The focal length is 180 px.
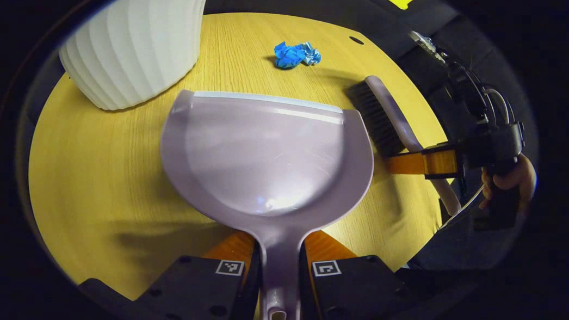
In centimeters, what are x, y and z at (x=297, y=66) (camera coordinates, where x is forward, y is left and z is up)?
(25.2, -2.3, 17.7)

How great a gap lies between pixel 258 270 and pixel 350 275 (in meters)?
0.05

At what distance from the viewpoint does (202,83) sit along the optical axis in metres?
0.20

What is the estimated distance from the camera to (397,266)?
0.18m

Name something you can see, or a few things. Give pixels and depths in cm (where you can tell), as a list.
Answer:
- broom [385, 118]: 23.0 cm
- wooden desktop [93, 169]
- white ribbed garbage bin [140, 45]
- lilac dustpan [264, 153]: 17.0 cm

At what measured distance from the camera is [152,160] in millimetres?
149

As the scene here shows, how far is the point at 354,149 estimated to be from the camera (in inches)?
6.90

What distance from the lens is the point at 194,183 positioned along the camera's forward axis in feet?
0.46

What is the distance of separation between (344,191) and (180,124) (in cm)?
17.7

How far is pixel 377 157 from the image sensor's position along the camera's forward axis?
0.23 metres

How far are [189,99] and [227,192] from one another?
12.2cm

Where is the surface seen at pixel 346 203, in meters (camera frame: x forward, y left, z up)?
(0.137, -0.053, -0.042)

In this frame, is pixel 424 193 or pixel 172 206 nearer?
pixel 172 206

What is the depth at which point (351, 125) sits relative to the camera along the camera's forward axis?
0.616ft

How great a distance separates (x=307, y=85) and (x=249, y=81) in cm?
8.6

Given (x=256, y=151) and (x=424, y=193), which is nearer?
(x=256, y=151)

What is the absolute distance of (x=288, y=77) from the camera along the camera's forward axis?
0.24m
